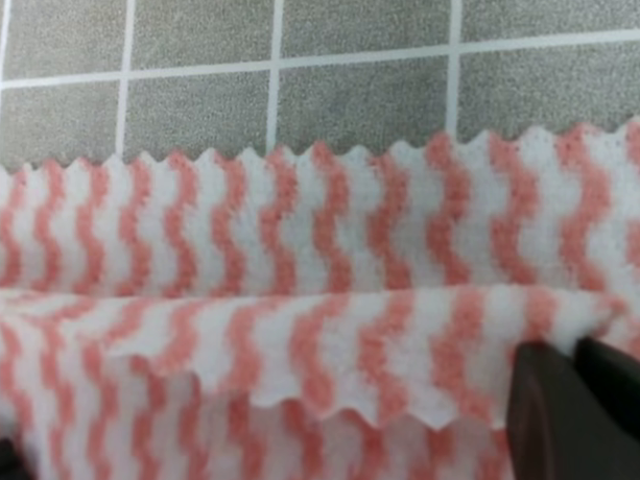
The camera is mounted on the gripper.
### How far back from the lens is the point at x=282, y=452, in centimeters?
Approx. 15.3 centimeters

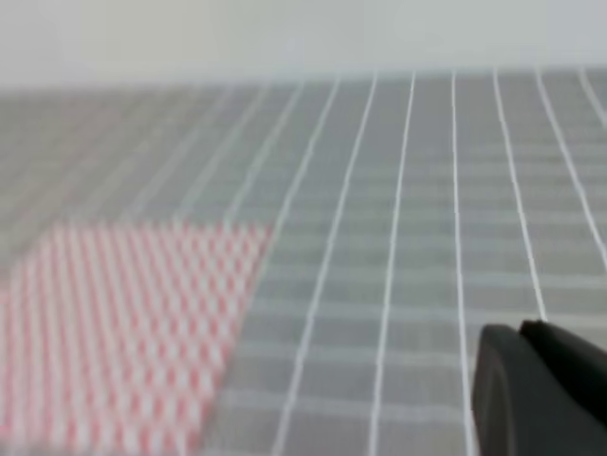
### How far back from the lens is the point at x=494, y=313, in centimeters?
Approx. 35.8 centimeters

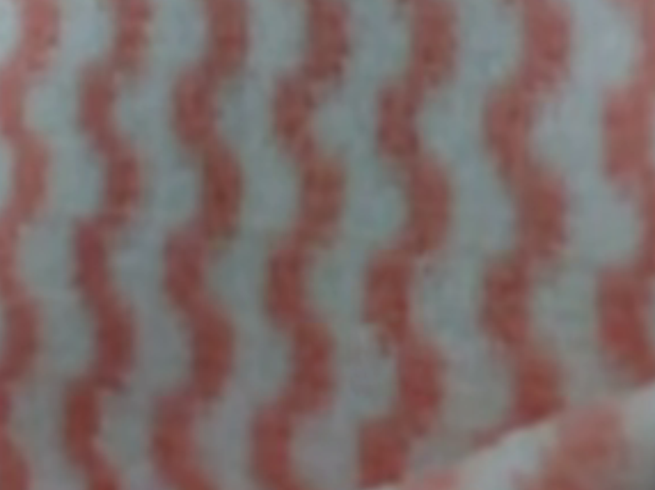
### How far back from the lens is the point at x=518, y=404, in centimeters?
Approx. 17.2 centimeters

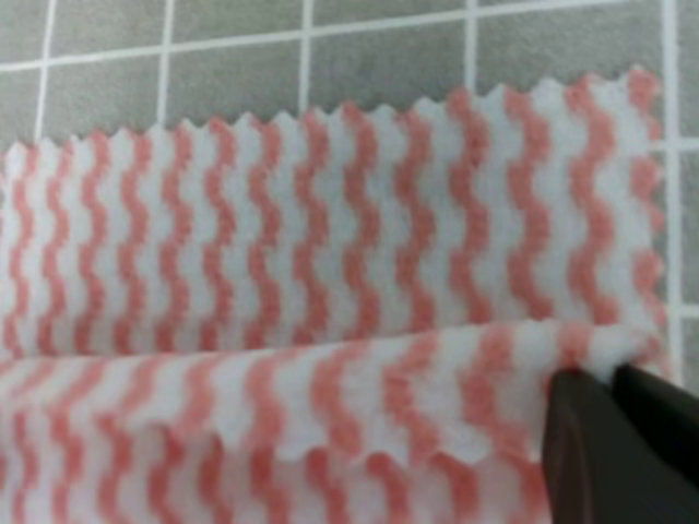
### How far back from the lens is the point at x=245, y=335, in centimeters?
Approx. 18.5 centimeters

